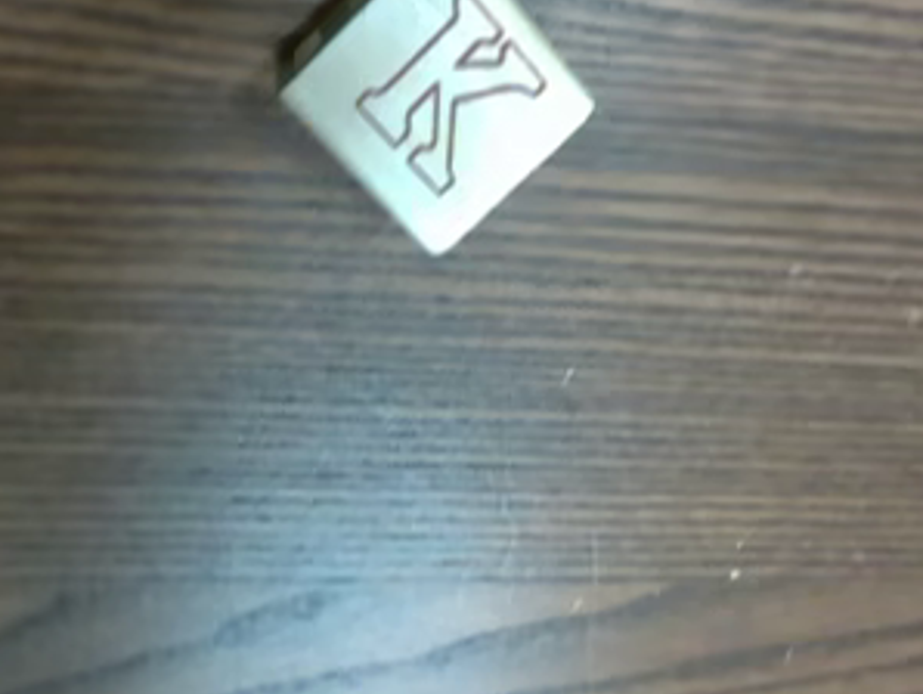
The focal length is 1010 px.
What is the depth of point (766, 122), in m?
0.165
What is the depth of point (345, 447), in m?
0.181
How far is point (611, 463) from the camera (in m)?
0.190
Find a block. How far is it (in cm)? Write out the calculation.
Pixel: (435, 94)
Opposite edges: (348, 165), (517, 6)
Apparent span = sqrt((517 - 348)^2 + (165 - 6)^2) = 232 px
Physical span: about 2.9 cm
Distance = focal length * physical span / apparent span = 1010 * 2.9 / 232 = 12.6 cm
